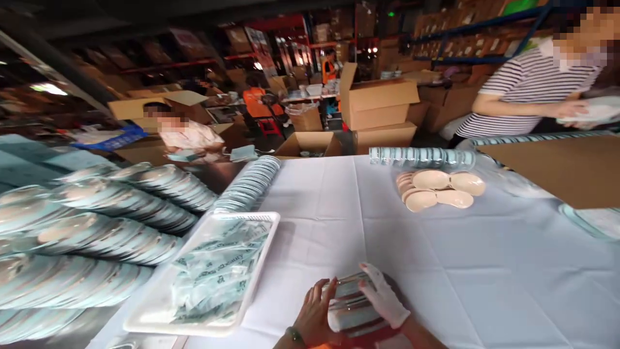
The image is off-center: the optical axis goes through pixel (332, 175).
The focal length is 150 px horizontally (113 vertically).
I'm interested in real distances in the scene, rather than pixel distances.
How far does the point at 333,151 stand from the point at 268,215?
1298 mm

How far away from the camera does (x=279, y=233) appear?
673 millimetres

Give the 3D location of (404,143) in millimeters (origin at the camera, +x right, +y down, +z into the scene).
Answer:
(888, -532, 1911)

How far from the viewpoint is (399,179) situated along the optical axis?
0.774 meters

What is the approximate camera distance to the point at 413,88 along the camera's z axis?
55.33 inches

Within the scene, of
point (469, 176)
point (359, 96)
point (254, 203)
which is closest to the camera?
point (469, 176)

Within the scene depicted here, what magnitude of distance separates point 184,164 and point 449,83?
13.358ft

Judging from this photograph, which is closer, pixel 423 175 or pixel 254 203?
pixel 423 175

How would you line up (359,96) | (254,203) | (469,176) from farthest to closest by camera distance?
(359,96) > (254,203) > (469,176)

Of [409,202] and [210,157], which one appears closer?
[409,202]

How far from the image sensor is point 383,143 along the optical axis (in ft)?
6.312

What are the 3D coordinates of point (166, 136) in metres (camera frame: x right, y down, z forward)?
(-1.510, -0.479, 1.396)

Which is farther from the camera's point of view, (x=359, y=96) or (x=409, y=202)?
(x=359, y=96)

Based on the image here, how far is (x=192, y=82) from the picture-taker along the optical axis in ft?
10.338

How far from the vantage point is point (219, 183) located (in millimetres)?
1826

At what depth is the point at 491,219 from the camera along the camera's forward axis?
0.694 metres

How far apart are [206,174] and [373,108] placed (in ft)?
6.505

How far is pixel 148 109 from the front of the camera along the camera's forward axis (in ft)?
3.739

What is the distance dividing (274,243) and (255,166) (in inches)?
23.58

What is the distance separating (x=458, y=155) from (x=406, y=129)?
1115mm

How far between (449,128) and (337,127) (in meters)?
1.943

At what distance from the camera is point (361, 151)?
6.872 ft

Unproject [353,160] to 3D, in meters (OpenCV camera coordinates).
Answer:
(0.138, -0.137, 1.049)
